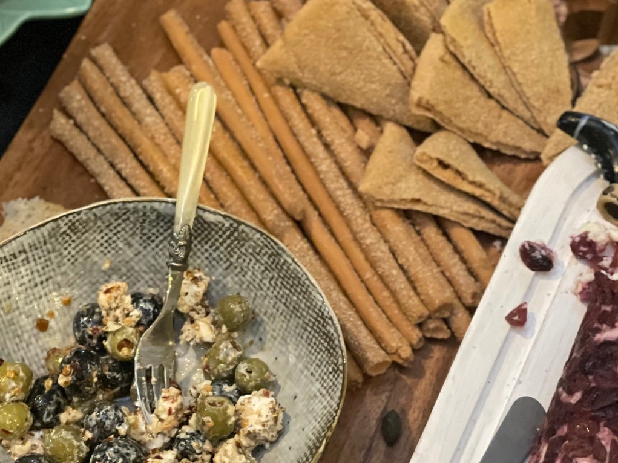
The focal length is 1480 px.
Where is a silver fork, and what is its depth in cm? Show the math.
Pixel: (188, 188)
Edge pixels: (146, 418), (207, 85)
Apparent size = √((207 − 146)² + (418 − 85)²) = 339 px
Physical size ≈ 14.7 cm
Depth = focal length × physical size / apparent size = 1480 × 14.7 / 339 = 64.2 cm
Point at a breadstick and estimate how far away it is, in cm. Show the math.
Pixel: (324, 200)
Edge pixels: (222, 21), (420, 343)
Apparent size = √((420 − 222)² + (343 − 21)²) = 378 px
Physical size ≈ 17.6 cm
Depth = focal length × physical size / apparent size = 1480 × 17.6 / 378 = 68.9 cm
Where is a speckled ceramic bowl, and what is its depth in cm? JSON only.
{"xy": [78, 276], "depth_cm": 66.5}
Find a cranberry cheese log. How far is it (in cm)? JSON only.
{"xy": [602, 431], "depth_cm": 62.3}
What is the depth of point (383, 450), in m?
0.665
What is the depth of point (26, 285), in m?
0.655
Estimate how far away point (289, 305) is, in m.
0.656
